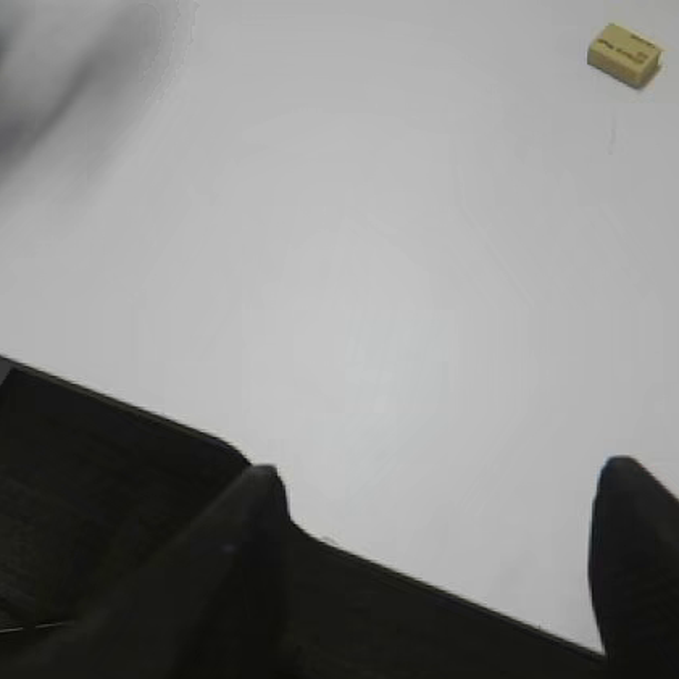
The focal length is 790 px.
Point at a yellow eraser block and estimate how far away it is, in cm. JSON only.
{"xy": [618, 52], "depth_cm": 39.7}
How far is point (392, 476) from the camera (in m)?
0.322
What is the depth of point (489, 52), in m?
0.413
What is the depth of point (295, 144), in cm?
39.3
